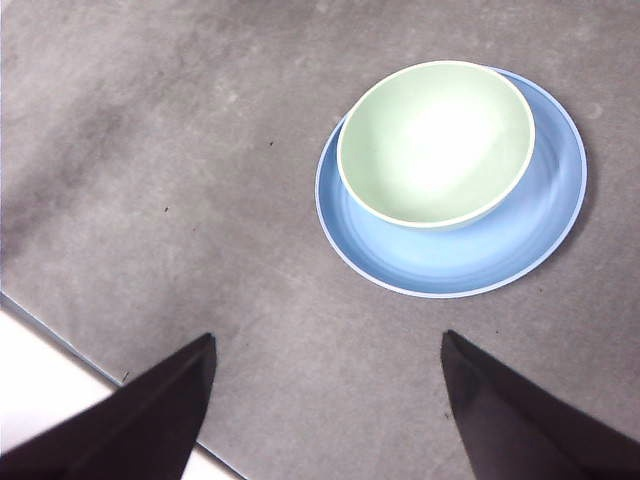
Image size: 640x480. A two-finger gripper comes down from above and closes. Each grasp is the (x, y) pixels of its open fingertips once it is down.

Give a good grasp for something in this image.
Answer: [[323, 179], [406, 165]]

